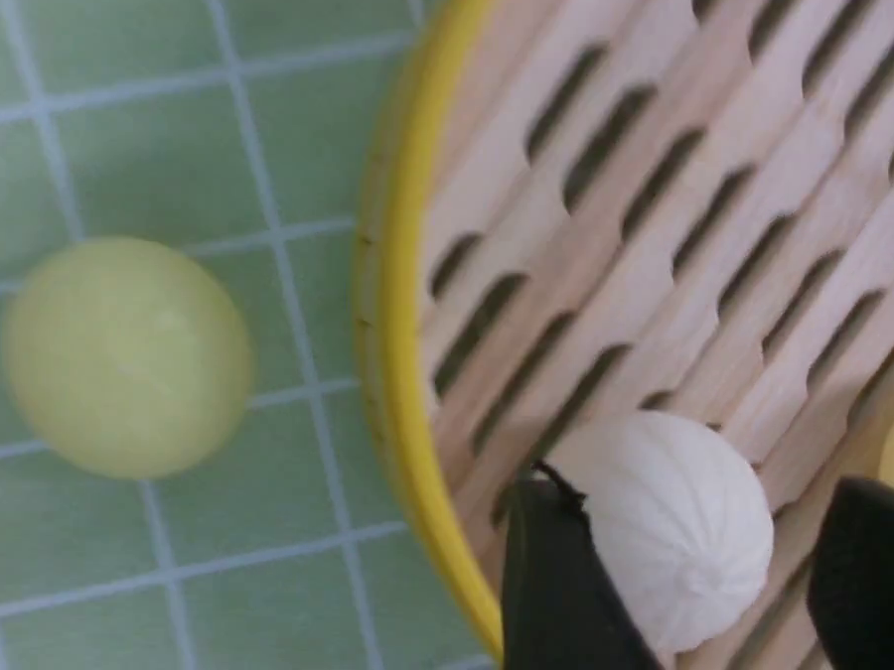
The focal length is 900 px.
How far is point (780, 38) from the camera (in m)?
0.198
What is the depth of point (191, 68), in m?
0.216
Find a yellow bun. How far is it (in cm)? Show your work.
Location: (125, 329)
Endpoints: (58, 254), (197, 462)
Span in the image = √((197 - 58)² + (462 - 254)²) = 250 px
True span ≈ 5.4 cm
Depth = focal length × true span / span in the image = 900 × 5.4 / 250 = 19.4 cm
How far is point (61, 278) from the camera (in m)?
0.188
